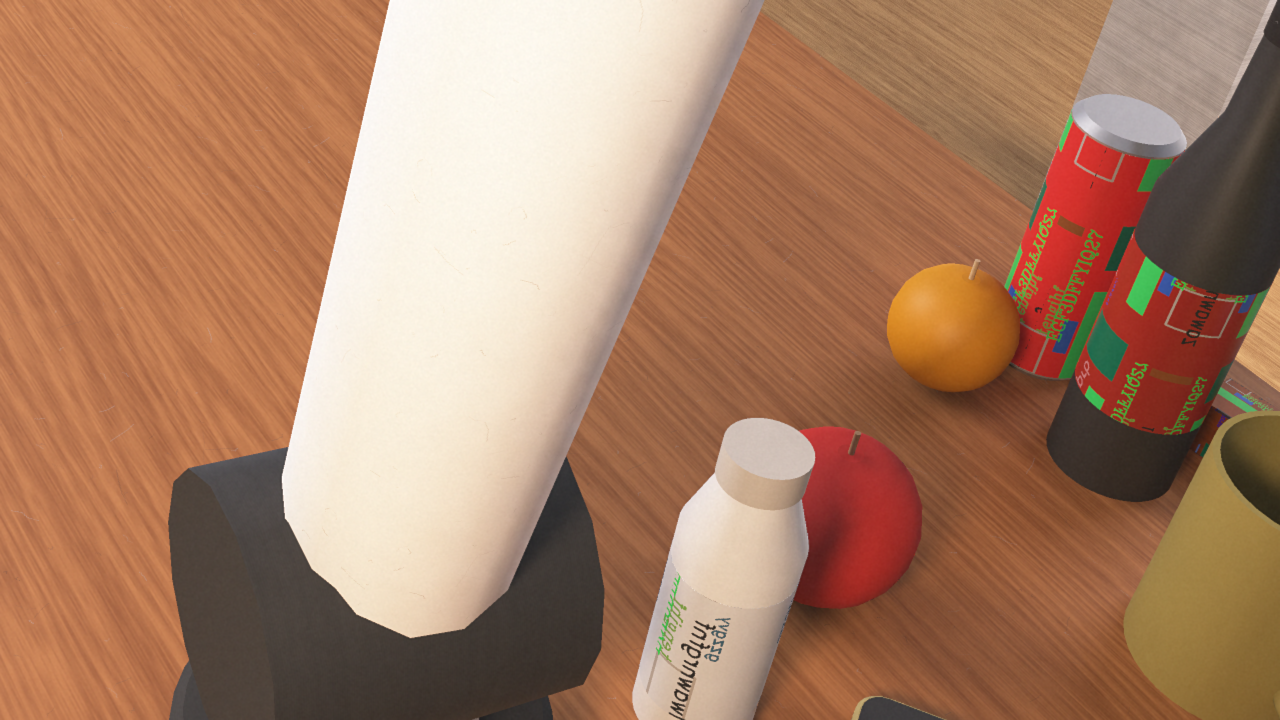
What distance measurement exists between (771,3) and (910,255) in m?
2.357

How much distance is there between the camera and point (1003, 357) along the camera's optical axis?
2.482 ft

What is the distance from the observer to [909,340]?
2.485 ft

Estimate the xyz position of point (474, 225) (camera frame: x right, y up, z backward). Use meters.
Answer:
(-0.033, 0.027, -0.334)

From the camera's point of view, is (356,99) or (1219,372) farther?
(356,99)

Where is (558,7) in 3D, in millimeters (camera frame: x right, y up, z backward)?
(-14, 62, -292)

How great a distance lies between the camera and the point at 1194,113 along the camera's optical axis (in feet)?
7.818

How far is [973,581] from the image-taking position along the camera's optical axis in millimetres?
680

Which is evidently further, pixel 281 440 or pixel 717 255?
pixel 717 255

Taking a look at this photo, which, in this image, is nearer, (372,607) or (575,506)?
(372,607)

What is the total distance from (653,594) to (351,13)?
48.5 centimetres

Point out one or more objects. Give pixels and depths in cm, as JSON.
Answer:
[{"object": "can", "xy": [1085, 226], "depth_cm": 75.1}]

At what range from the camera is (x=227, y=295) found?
29.19 inches

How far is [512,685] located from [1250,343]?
2.220 metres

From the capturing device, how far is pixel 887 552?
2.019 ft

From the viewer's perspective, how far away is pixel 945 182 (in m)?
0.948

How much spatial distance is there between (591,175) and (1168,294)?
425 mm

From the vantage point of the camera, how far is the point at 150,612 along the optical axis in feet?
1.927
